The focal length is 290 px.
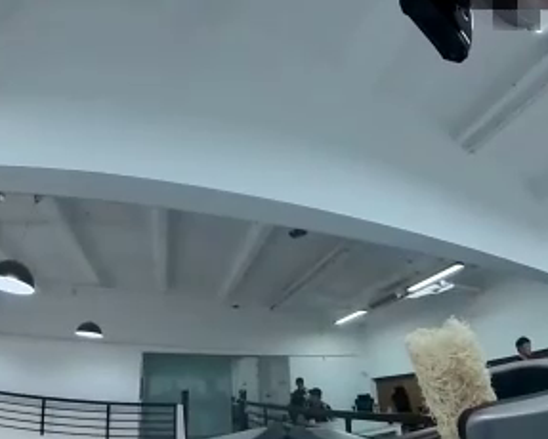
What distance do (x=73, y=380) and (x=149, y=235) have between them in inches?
137.22

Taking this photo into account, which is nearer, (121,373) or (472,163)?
(472,163)

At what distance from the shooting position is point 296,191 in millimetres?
1472

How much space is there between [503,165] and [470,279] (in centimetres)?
272.8

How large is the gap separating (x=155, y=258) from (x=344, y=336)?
4.877 m

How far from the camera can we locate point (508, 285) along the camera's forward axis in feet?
13.792

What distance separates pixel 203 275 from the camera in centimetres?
532.3

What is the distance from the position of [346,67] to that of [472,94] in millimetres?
1217

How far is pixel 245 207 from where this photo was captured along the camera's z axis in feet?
4.660

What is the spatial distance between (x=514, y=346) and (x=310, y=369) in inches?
167.52

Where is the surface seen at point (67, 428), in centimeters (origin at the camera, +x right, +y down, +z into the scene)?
(-407.1, 376.4, 390.7)

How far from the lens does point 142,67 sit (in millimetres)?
1610

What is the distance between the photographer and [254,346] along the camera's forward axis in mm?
5944

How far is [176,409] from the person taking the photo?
4.634m

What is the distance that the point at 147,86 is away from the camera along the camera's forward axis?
1.541 metres

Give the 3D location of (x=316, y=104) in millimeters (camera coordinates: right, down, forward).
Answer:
(275, -785, 1945)

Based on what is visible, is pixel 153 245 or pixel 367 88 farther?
pixel 153 245

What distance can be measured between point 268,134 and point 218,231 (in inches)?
110.26

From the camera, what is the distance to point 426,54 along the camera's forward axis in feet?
6.918

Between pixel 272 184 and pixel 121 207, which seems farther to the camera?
pixel 121 207

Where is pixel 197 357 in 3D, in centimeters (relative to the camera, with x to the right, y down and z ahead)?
(-166.8, 289.4, 555.5)

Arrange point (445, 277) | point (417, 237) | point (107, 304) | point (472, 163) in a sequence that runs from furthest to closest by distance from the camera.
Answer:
point (107, 304) → point (445, 277) → point (472, 163) → point (417, 237)

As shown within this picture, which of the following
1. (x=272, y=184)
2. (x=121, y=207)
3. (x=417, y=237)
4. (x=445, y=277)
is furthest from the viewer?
(x=445, y=277)
